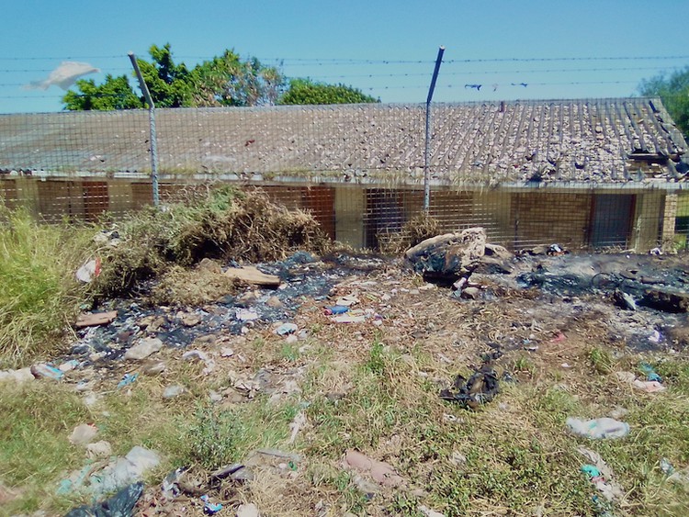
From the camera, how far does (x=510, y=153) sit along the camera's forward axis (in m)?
9.12

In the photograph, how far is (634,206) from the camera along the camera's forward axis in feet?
27.1

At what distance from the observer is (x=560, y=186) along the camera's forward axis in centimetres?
772

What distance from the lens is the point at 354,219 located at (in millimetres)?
7746

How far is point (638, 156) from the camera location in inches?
341

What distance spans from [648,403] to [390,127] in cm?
843

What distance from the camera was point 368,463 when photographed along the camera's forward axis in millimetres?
2812

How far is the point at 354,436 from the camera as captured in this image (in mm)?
2990

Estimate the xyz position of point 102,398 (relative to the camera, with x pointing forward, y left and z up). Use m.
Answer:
(3.51, 1.82, -1.06)

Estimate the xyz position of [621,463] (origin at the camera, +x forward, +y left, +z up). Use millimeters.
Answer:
(2795, -1656, -1225)

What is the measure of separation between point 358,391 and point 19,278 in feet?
10.9

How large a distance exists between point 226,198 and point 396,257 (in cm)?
254

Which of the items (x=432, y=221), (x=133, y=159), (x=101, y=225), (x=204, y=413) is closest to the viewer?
(x=204, y=413)

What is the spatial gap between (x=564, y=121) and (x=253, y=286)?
8.27m

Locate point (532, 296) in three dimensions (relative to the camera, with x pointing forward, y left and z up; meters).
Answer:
(5.31, -2.13, -0.43)

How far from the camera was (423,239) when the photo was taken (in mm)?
6887

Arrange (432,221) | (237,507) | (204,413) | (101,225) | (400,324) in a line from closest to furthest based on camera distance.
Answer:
(237,507) → (204,413) → (400,324) → (101,225) → (432,221)

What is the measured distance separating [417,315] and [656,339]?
2.20m

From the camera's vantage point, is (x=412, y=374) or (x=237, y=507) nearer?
(x=237, y=507)

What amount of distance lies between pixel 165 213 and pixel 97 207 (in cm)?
292

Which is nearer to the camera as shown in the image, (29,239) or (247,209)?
(29,239)

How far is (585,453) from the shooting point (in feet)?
9.36

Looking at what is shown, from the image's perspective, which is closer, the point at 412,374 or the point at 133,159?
the point at 412,374
